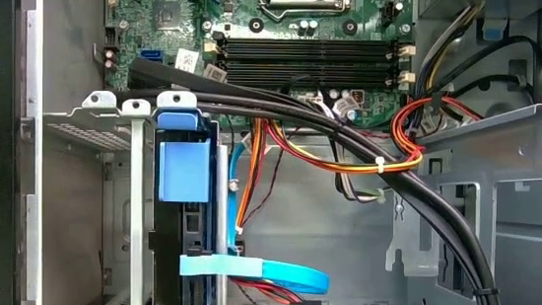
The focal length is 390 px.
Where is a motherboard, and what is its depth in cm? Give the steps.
Position in the image: (306, 31)
Opposite edges: (105, 46), (409, 46)
Apparent span = 409 - 105 = 304 px
Real span ≈ 23.3 cm
Distance from the camera = focal length · real span / apparent span = 390 · 23.3 / 304 = 29.9 cm
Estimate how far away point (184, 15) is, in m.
0.309
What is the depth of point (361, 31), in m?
0.309
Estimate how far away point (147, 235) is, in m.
0.179
